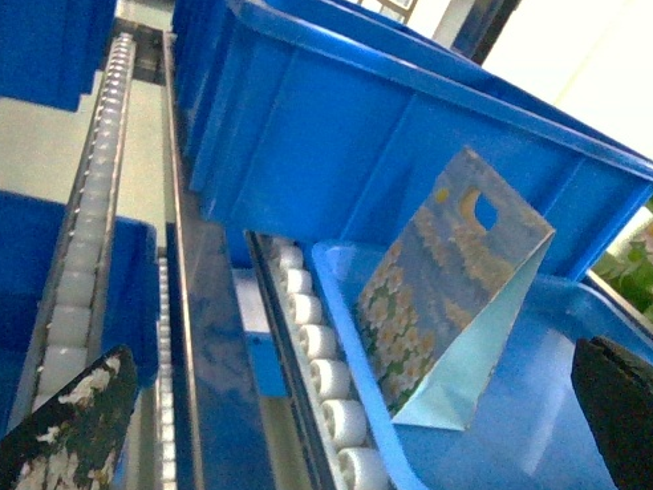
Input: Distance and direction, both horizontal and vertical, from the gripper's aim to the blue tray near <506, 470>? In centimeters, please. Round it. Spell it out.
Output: right twelve centimetres, down twenty-three centimetres
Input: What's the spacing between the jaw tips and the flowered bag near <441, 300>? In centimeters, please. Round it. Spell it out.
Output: twenty-five centimetres
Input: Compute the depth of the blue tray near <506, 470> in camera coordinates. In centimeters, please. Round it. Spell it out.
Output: thirty-four centimetres
